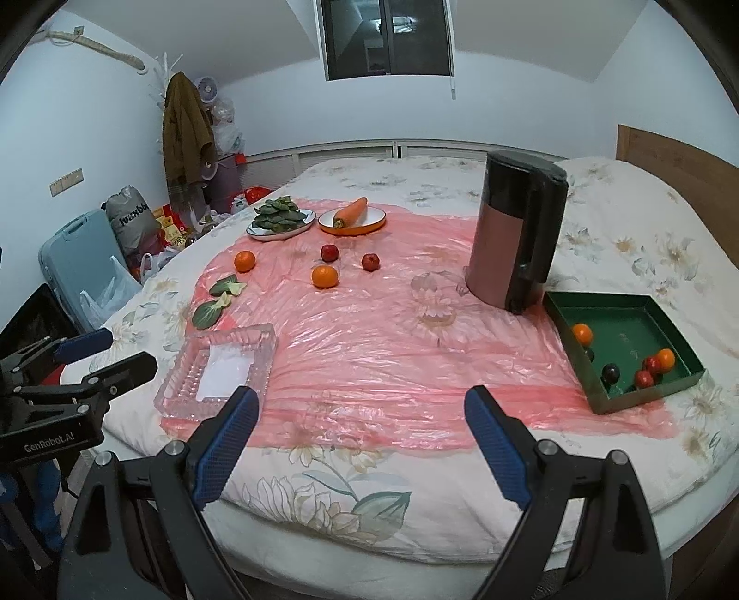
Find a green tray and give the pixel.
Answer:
[619,307]

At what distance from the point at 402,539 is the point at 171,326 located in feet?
1.580

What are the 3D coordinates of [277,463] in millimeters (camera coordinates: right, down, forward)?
(-79, 145, 231)

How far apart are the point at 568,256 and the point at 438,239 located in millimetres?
318

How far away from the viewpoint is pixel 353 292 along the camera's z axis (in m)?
0.458

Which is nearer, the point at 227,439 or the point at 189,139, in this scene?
the point at 227,439

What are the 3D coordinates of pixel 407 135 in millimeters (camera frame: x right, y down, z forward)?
(340, -1286, 1796)

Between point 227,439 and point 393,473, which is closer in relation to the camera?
point 227,439

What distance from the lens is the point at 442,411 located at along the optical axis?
10.36 inches

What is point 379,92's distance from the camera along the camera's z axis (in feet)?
5.309

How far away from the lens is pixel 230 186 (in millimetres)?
2024

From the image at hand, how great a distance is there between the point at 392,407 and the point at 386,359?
2.74 inches

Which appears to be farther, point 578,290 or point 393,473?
point 578,290

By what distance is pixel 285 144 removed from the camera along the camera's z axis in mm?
1981

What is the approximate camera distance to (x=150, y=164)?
1.385 m

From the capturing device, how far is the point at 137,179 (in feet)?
4.336

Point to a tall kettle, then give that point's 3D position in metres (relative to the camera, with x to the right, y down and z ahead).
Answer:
(517, 236), at (0.225, -0.106, 0.356)

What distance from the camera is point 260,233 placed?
2.378 ft

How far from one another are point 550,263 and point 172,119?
2146 millimetres
